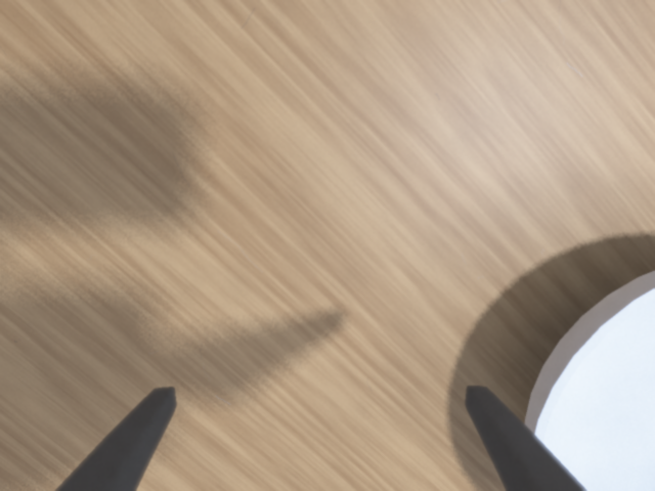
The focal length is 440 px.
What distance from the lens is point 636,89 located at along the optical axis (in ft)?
0.462

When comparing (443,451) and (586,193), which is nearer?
(586,193)

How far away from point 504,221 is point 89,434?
0.176 metres

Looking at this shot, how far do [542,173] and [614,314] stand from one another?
0.052m

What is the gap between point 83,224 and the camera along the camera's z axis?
0.495ft

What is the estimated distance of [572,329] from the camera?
133 mm

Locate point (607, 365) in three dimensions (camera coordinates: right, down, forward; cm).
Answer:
(10.2, 4.4, 15.9)

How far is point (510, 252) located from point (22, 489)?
0.697 ft

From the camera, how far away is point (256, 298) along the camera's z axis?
6.19 inches

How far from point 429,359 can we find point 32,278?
0.482 feet

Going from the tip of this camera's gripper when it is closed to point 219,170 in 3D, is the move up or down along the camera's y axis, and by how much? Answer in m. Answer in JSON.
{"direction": "up", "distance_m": 0.058}

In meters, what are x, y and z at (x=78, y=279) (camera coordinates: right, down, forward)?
(-0.089, 0.012, 0.156)

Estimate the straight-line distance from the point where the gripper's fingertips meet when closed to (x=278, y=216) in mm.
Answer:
72

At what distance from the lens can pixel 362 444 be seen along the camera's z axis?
172 millimetres

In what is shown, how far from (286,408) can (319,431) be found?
0.016 meters

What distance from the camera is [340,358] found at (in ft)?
0.535

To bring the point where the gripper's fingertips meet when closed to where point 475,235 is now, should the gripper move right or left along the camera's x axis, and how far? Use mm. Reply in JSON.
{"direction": "right", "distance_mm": 53}

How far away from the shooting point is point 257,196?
149 millimetres

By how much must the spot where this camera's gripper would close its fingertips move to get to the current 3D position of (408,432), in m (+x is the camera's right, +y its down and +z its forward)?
(0.033, 0.040, 0.075)

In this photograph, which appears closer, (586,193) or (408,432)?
(586,193)

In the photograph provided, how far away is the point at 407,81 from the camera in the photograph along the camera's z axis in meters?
0.140

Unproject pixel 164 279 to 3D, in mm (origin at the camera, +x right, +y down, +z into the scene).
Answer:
(-58, 12, 156)

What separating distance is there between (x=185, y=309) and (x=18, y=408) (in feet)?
0.258

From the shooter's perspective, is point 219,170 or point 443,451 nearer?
point 219,170

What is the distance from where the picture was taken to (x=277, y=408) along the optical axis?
0.168 metres
